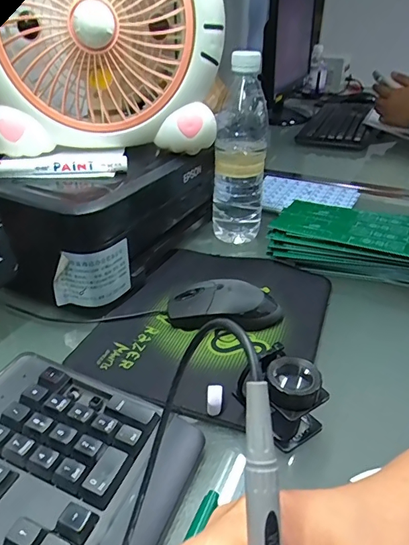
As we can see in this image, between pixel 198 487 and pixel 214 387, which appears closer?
pixel 198 487

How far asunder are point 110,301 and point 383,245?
0.997 ft

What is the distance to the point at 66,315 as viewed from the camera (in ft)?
1.471

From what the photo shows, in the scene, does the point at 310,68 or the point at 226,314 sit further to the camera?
the point at 310,68

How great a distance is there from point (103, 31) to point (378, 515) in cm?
44.2

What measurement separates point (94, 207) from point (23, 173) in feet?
0.315

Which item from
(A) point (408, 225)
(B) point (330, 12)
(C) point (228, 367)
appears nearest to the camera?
(C) point (228, 367)

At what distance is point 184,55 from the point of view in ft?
1.505

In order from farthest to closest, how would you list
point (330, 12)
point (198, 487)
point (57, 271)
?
point (330, 12), point (57, 271), point (198, 487)

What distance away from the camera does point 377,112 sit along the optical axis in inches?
40.21

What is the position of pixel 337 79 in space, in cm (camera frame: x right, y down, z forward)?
(44.7, -64.8, 150.3)

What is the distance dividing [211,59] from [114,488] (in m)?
0.420

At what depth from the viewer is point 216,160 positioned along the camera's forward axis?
55.5cm

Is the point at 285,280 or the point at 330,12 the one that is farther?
the point at 330,12

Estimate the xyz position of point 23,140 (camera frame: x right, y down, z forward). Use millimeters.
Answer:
(-196, -142, 471)

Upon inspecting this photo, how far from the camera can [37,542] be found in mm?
225

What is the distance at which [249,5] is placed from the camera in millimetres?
1817

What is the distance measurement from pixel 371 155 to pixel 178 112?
748 millimetres

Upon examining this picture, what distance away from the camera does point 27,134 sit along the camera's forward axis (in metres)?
0.468

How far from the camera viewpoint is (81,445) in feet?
0.905

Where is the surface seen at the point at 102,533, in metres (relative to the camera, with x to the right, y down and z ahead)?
(-0.058, 0.148, 0.240)

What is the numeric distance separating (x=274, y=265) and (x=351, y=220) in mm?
117

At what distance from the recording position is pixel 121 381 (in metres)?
0.370
